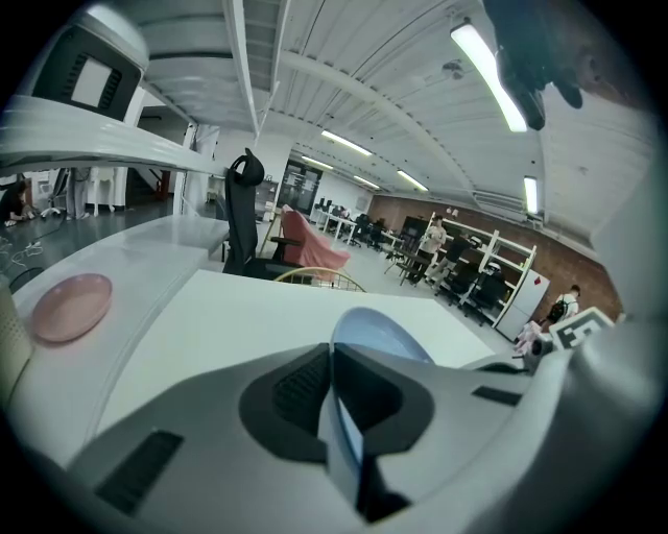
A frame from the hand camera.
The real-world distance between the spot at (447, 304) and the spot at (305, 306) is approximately 3986 mm.
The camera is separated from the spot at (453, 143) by 1999 mm.
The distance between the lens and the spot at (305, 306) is 323 mm.
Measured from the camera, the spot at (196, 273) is 288 mm away.
